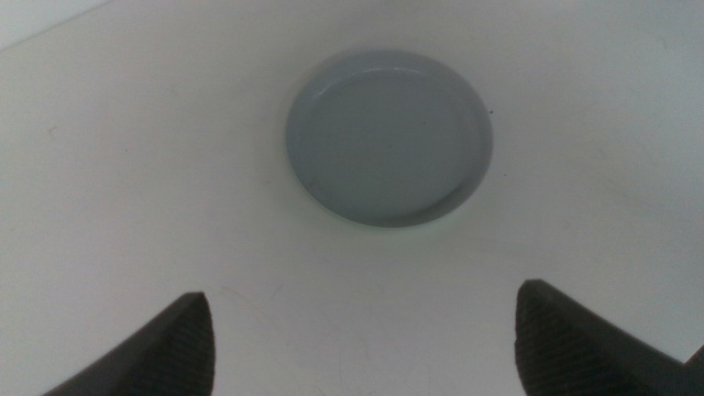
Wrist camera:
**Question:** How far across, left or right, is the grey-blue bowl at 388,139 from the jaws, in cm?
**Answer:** Should be 3.2 centimeters right.

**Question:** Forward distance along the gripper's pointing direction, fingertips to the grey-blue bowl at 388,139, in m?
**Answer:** It's 0.368 meters.

